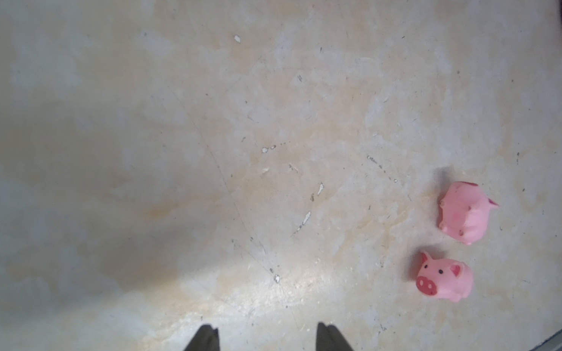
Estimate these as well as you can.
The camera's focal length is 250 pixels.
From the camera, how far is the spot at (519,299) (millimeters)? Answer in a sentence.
The spot at (519,299) lies at roughly 285 millimeters from the camera.
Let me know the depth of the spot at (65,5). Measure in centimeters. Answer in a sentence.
Relative to the camera, the spot at (65,5) sits at a depth of 11 centimeters.
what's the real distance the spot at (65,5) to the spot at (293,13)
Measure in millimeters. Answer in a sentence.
The vector from the spot at (65,5) to the spot at (293,13) has a length of 124 millimeters.
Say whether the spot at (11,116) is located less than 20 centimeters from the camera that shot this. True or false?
True
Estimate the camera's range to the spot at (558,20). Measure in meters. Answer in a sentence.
In camera coordinates, the spot at (558,20) has a depth of 0.31 meters.
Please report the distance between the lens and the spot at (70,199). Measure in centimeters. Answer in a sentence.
The spot at (70,199) lies at roughly 11 centimeters from the camera.
